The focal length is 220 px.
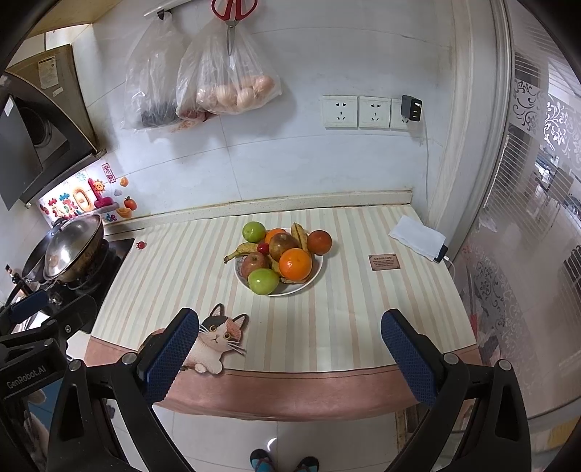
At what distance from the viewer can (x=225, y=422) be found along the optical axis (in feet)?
2.760

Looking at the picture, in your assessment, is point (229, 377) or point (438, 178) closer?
point (229, 377)

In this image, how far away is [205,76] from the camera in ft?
1.098

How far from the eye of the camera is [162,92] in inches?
12.93

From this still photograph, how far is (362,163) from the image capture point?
1.876 ft

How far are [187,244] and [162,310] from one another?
0.229 metres

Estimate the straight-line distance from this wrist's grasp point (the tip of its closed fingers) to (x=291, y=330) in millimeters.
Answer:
312

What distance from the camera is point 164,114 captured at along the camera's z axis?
368mm

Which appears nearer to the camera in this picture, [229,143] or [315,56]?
[315,56]

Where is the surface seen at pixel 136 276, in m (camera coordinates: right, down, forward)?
(-0.461, 0.087, 0.563)

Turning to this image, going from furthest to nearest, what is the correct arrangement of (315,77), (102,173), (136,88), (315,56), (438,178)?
(102,173), (438,178), (315,77), (315,56), (136,88)

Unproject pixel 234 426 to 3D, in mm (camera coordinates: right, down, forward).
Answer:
(-266, 885, 825)

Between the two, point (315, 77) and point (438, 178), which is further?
point (438, 178)

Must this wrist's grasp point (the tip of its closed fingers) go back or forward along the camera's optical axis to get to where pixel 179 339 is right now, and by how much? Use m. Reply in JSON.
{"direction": "back", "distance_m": 0.041}

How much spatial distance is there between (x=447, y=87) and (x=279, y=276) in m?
0.616

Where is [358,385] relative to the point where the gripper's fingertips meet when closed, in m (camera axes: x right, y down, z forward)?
(0.120, 0.202, 0.191)

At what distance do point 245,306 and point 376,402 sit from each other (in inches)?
12.80

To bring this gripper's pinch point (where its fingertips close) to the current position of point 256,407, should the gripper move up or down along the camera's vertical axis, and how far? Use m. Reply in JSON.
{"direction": "down", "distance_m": 0.238}

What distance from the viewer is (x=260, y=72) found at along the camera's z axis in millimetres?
349

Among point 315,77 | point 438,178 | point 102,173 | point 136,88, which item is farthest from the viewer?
point 102,173

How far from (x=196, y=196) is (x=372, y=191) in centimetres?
55.1

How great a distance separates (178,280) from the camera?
537 millimetres

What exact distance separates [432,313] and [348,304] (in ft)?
0.621

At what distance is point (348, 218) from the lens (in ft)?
2.047

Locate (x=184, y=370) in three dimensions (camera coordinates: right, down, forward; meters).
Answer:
(-0.207, 0.244, 0.363)

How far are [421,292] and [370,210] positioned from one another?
0.301 meters

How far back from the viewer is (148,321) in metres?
0.452
